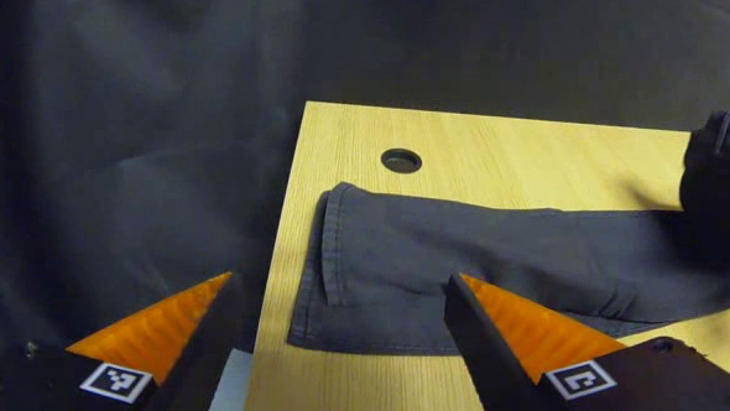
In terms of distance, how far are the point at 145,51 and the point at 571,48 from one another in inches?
24.79

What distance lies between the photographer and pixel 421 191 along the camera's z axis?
1.565 feet

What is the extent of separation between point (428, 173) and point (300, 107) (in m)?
0.235

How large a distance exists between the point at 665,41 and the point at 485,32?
1.136 feet

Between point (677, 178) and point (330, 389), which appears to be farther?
point (677, 178)

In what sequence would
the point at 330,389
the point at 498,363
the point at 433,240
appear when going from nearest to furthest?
the point at 498,363
the point at 330,389
the point at 433,240

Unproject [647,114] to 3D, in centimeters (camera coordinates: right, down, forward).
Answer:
(56.5, -16.2, 62.2)

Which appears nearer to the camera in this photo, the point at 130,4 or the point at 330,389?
the point at 330,389

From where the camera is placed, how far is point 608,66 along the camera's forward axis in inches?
20.96

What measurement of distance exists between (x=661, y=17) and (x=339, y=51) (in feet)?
1.762

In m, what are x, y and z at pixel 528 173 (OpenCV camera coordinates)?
(0.231, -0.041, 0.525)

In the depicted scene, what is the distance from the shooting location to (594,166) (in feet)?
1.792

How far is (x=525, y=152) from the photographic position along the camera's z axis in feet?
1.839

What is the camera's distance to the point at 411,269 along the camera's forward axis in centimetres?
33.7

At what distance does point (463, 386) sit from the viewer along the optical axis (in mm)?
272

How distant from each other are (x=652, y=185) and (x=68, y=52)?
87.9 centimetres

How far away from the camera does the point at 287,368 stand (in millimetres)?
269

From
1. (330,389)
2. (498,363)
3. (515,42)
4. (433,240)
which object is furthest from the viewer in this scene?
(515,42)

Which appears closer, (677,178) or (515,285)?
(515,285)

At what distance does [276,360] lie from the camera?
0.894 ft

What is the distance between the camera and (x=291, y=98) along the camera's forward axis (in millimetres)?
567

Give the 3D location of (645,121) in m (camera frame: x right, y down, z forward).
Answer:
(0.570, -0.149, 0.640)

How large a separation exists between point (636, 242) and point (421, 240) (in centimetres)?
27.8
